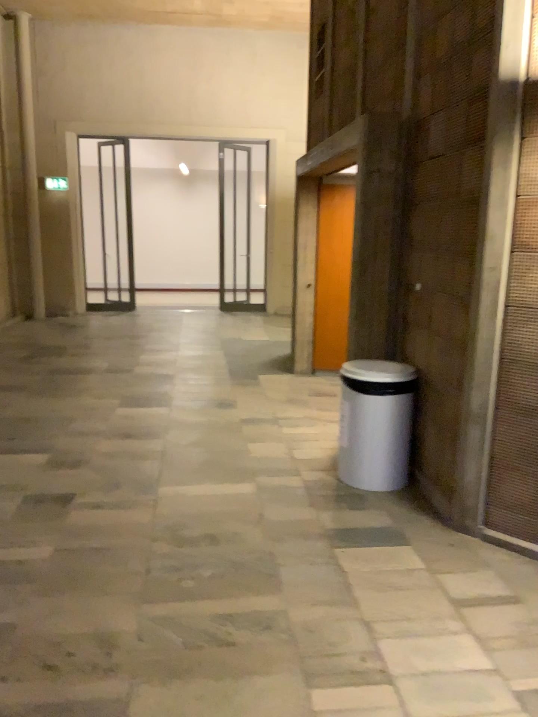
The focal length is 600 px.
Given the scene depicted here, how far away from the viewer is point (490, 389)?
293 cm

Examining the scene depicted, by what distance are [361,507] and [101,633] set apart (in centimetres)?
163

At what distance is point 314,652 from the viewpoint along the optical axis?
2217 mm

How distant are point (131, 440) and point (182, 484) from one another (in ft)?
2.87

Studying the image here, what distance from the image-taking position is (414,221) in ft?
12.4

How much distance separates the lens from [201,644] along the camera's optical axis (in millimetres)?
2248

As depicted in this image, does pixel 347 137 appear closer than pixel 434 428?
No

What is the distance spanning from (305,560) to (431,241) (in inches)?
76.3

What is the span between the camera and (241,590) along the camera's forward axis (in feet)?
8.50

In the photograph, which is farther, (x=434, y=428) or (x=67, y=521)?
(x=434, y=428)

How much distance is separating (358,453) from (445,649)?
1.46 m

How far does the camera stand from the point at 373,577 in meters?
2.72

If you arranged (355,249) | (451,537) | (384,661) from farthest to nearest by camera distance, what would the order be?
(355,249) > (451,537) > (384,661)

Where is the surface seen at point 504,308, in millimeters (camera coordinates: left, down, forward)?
(-1127, -203, 2865)

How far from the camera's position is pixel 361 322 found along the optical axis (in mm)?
4004

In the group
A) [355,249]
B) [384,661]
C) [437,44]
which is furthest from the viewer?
[355,249]

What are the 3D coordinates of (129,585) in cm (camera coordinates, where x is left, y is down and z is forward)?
(60, 102, 261)

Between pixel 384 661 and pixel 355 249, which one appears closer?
pixel 384 661

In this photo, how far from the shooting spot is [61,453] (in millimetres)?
4090

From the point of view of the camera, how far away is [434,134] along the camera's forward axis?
3479 mm

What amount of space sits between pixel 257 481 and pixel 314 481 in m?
0.35

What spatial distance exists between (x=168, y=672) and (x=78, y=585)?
689 millimetres

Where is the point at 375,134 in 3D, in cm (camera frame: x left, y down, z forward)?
(-68, -137, 380)
